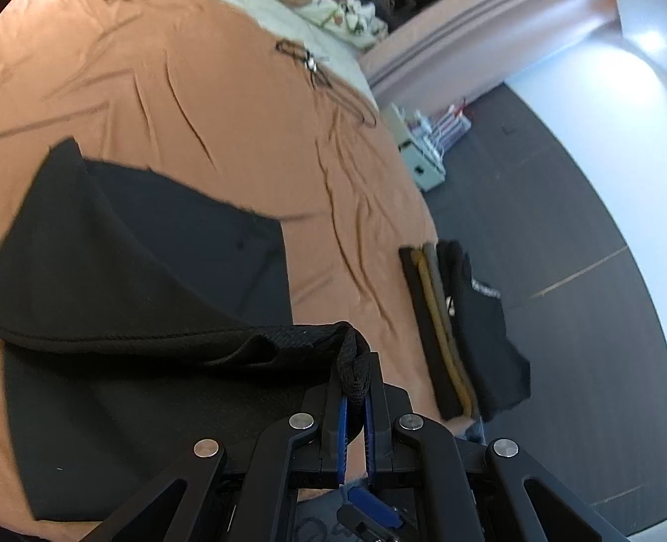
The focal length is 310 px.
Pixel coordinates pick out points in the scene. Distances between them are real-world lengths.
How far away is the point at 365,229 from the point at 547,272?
1143mm

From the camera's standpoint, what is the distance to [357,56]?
135.6 centimetres

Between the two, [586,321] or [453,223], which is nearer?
[586,321]

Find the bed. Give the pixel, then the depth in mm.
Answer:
(126,84), 284 mm

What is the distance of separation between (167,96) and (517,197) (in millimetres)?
1572

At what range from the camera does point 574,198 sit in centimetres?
114.4

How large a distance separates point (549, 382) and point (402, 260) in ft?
3.509

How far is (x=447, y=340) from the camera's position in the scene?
0.489m

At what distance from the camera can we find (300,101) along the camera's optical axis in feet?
1.894

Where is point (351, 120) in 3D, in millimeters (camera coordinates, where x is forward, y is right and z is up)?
(698, 41, 374)

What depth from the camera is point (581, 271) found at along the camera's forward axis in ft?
3.513

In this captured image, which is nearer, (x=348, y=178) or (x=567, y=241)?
(x=348, y=178)

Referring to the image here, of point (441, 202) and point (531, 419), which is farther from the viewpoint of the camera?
point (441, 202)

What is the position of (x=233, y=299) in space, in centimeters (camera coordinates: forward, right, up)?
(27.2, -9.3, -2.5)

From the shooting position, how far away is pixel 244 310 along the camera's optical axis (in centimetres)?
27.5

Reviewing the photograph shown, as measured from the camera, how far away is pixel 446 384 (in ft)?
1.519

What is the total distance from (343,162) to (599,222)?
1.312m

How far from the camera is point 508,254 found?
1340 millimetres
